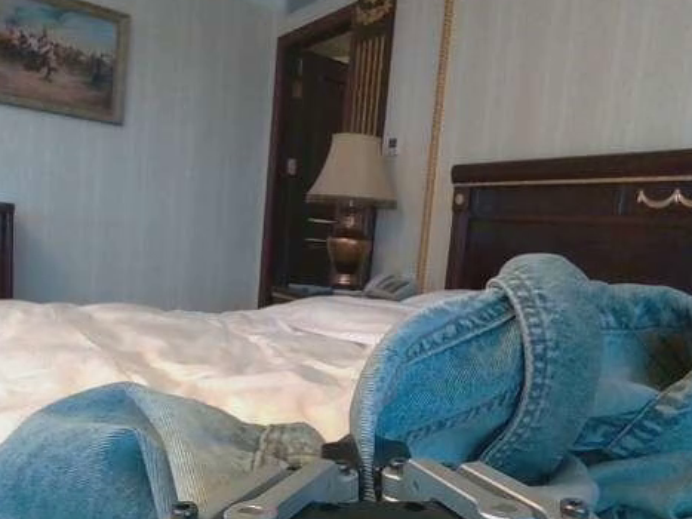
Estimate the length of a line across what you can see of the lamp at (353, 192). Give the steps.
True span ≈ 59.0 cm
Edges: (329, 256), (375, 137)
Span in the image = √((375 - 329)² + (256 - 137)²) = 128 px
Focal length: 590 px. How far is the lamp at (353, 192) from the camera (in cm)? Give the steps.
Distance = focal length × true span / span in the image = 590 × 59.0 / 128 = 272.0 cm
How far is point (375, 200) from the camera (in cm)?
266.6
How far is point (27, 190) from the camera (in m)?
3.14
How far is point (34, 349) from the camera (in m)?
0.92
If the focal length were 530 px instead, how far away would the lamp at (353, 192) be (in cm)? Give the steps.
Distance = focal length × true span / span in the image = 530 × 59.0 / 128 = 244.3 cm
